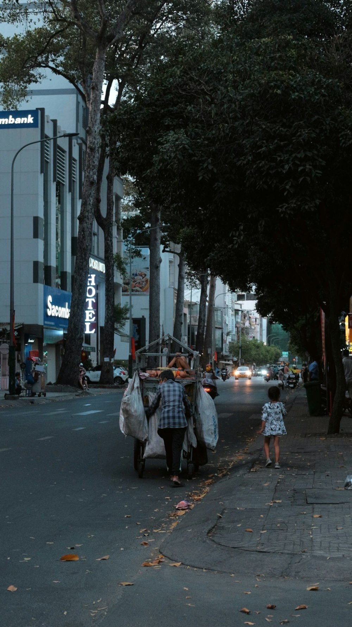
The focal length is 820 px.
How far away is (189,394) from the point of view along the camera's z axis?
12.1 metres

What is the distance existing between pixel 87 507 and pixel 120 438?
27.7 ft

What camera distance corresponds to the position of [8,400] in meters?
33.8

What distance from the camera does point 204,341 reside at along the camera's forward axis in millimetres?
76938

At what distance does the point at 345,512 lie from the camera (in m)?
8.16

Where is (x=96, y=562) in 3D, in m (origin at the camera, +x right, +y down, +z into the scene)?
(-0.66, 2.05, 6.80)

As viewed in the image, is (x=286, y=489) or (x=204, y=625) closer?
(x=204, y=625)

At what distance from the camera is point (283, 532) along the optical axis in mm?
7426

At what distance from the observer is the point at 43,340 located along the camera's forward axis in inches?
2103

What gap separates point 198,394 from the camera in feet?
39.8

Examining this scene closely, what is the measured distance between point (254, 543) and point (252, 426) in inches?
590

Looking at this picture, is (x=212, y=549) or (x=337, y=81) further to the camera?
(x=337, y=81)

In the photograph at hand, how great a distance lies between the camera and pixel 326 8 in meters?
19.0

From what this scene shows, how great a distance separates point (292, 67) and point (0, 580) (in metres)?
11.7

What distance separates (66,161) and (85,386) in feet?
63.6

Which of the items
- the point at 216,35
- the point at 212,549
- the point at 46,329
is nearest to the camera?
the point at 212,549

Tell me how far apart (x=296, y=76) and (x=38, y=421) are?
12.1m

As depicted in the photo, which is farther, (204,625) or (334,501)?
(334,501)

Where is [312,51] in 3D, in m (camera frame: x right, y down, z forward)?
(2.69, -5.15, 16.20)

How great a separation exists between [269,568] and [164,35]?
1579 inches

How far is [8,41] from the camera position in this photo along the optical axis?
4188cm

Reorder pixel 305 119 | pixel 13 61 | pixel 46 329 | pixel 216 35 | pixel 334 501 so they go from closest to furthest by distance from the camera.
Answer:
pixel 334 501 → pixel 305 119 → pixel 216 35 → pixel 13 61 → pixel 46 329

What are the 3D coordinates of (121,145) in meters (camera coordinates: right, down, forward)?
(-1.14, -3.50, 17.19)
